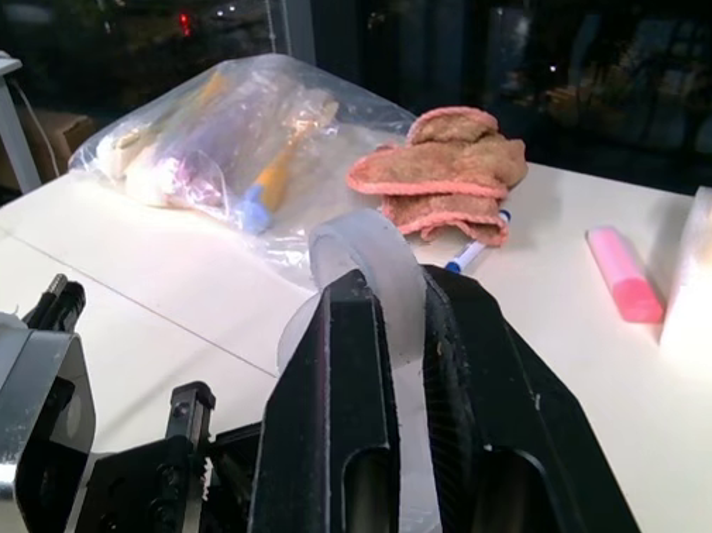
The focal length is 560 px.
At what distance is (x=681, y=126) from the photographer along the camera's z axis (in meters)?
0.972

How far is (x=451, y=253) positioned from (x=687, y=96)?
68.2 centimetres

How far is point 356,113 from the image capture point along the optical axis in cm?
64.9

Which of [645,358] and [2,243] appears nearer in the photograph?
[645,358]

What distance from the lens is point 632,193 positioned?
56.8 cm

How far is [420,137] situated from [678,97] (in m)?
0.623

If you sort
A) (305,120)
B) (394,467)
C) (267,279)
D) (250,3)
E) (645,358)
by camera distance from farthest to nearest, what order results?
(250,3) > (305,120) > (267,279) > (645,358) > (394,467)

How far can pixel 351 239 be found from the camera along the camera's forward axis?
0.095m

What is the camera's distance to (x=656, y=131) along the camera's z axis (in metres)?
0.996

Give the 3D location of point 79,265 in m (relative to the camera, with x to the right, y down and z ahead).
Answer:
(-0.281, -0.001, 0.551)

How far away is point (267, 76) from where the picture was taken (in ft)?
2.198

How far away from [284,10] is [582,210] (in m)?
0.711

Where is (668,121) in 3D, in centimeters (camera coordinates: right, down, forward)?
(52.4, -24.3, 97.9)

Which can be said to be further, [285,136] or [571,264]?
[285,136]

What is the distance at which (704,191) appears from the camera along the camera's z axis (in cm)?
45.9

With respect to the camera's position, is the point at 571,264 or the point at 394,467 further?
the point at 571,264

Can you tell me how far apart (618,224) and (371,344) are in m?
0.519

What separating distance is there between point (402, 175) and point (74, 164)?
1.191ft

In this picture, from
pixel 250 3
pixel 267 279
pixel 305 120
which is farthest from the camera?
pixel 250 3

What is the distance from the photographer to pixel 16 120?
1.186m

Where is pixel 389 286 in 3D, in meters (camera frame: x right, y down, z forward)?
(0.005, 0.003, 0.088)

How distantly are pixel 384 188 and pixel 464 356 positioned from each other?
45.5 centimetres

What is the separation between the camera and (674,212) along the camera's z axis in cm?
53.5
